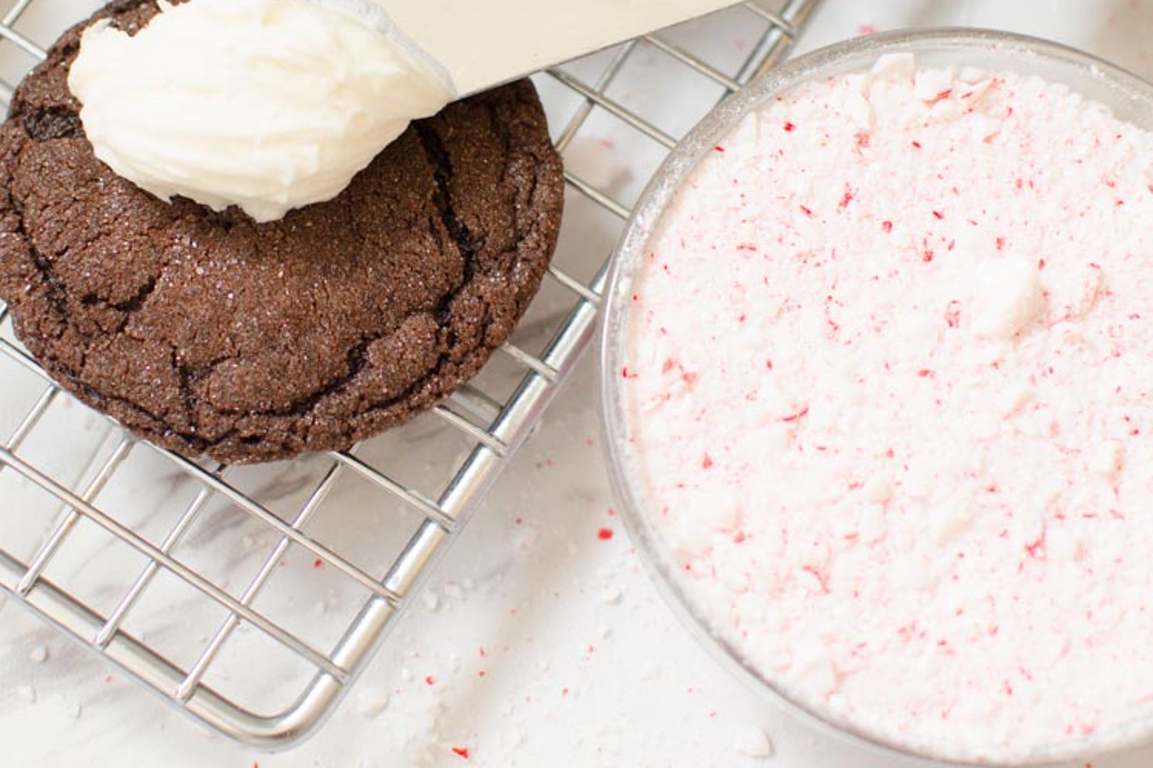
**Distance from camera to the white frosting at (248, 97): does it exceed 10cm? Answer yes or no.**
Yes

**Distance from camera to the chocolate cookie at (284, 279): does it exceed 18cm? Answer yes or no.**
Yes

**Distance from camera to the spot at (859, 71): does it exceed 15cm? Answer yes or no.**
Yes

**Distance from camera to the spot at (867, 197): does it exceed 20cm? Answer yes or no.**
Yes

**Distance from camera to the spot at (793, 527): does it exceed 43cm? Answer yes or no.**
No

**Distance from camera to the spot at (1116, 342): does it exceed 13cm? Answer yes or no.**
Yes

